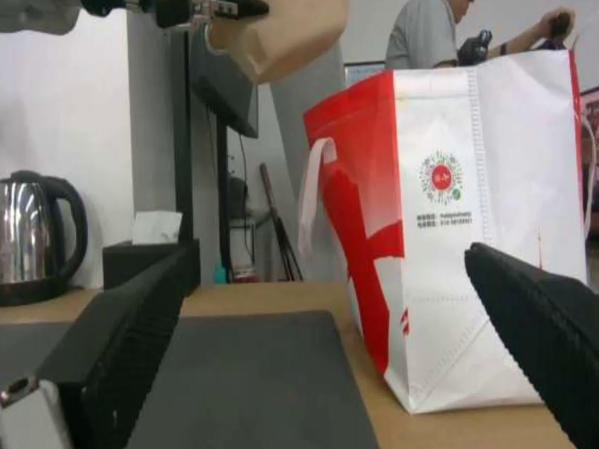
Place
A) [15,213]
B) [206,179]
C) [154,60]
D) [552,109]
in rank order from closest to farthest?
[552,109], [15,213], [154,60], [206,179]

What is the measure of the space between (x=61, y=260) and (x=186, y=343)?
1.705ft

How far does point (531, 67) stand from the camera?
0.357 meters

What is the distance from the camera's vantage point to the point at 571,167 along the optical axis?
14.25 inches

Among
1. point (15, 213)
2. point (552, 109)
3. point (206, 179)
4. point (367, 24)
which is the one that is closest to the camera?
point (552, 109)

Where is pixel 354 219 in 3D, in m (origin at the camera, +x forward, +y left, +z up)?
(0.415, -0.069, 0.005)

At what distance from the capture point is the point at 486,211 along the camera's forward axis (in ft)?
1.209

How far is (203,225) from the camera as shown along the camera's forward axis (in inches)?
53.62

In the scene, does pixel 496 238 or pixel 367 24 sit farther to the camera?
pixel 367 24

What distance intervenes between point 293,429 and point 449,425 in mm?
169

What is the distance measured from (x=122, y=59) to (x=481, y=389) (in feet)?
3.142

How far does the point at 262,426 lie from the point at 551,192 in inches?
14.69

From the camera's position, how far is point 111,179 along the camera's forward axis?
2.965ft

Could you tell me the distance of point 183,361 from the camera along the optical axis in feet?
1.638

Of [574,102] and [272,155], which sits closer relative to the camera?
[574,102]

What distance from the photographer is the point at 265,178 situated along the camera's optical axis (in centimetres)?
299.5

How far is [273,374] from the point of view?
1.561 feet

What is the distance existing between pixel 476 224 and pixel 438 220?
42 mm

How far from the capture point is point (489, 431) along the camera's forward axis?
35.0 cm

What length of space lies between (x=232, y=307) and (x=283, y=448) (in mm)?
446

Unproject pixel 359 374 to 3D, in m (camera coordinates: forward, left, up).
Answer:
(0.471, -0.085, -0.159)

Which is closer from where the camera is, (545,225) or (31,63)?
(545,225)

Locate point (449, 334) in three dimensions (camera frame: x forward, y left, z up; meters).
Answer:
(0.373, -0.168, -0.093)
